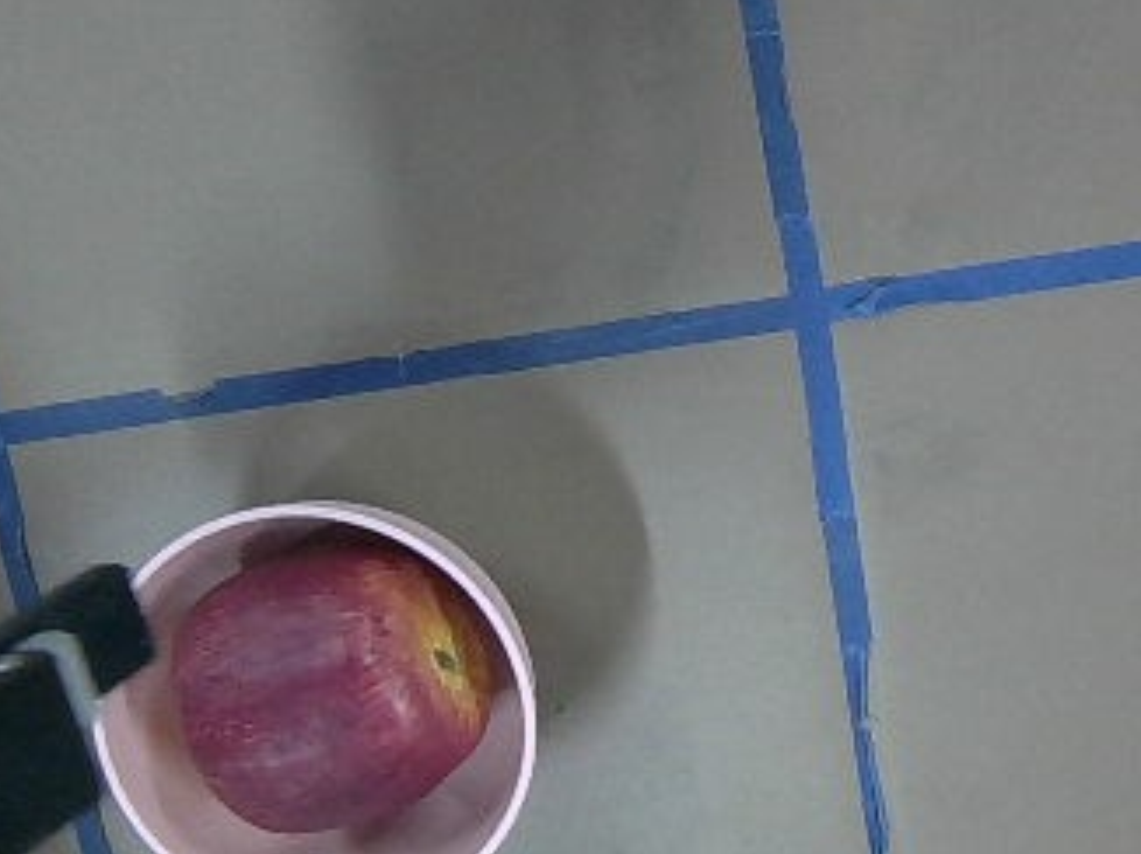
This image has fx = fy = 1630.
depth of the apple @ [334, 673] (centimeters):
42.2
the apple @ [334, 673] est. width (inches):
3.2
